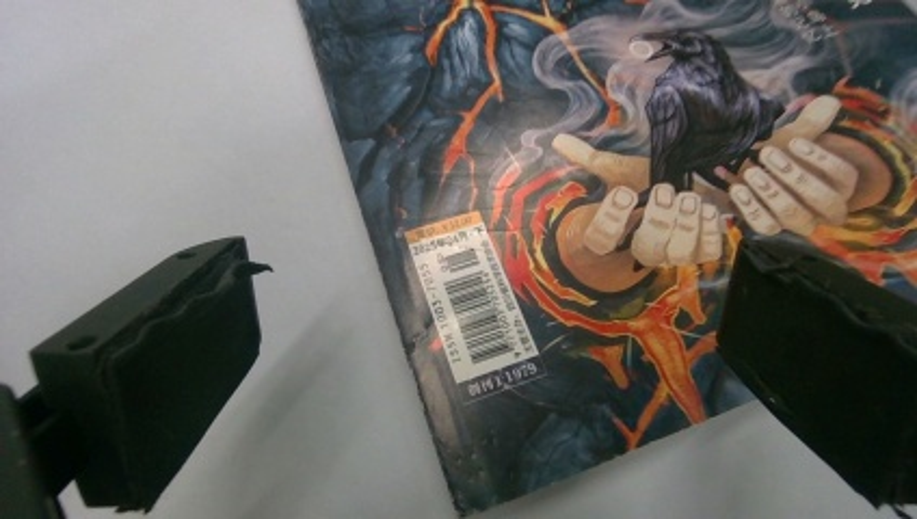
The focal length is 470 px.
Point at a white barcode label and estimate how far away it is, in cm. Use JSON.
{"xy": [487, 344], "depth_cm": 11.8}
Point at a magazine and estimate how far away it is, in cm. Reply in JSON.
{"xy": [585, 137], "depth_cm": 13.8}
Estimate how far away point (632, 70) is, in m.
0.146
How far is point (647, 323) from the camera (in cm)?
12.0
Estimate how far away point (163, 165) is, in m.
0.136
